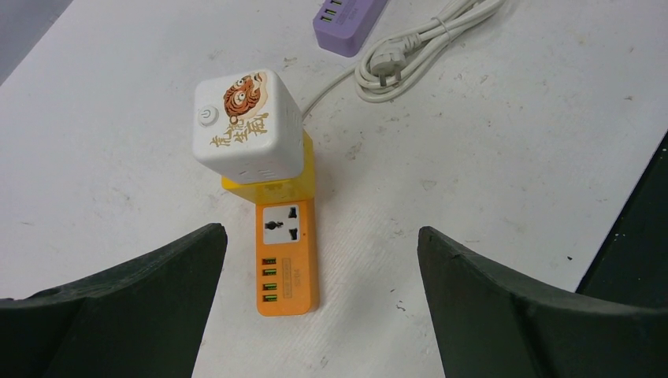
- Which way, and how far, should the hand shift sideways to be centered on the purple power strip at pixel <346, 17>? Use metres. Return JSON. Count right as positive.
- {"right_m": 0.017}
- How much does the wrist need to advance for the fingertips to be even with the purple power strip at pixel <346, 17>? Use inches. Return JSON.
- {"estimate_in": 11.0}
